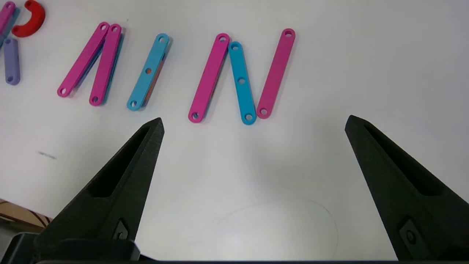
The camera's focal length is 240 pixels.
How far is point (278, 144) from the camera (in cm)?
28.8
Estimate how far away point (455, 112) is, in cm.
26.6
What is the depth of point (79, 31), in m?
0.377
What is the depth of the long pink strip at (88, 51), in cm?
35.7
